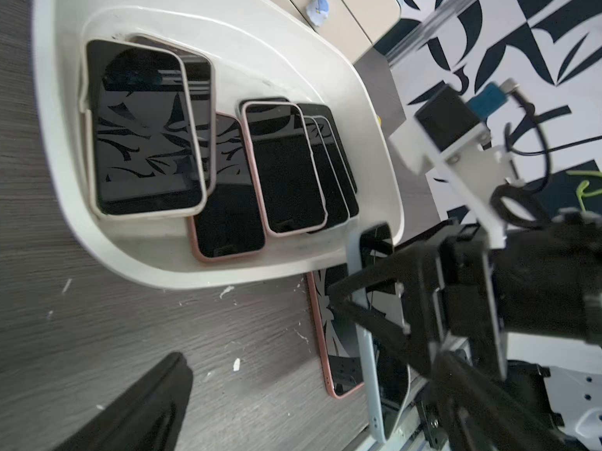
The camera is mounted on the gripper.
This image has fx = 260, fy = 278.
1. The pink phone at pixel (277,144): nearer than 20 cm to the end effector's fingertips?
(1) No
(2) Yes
1
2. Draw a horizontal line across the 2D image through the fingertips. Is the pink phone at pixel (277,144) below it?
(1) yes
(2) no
2
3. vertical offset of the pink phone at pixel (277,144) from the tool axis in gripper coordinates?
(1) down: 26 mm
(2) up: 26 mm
2
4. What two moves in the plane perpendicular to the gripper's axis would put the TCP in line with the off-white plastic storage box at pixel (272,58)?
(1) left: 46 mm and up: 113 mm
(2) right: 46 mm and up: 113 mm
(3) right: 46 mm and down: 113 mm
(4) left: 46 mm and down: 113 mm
1
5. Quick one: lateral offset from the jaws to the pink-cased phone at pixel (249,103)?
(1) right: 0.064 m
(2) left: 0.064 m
2
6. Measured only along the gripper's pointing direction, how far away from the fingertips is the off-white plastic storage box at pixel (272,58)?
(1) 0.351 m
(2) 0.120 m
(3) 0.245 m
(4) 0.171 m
1
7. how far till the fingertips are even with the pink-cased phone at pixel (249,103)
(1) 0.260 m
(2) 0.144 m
1
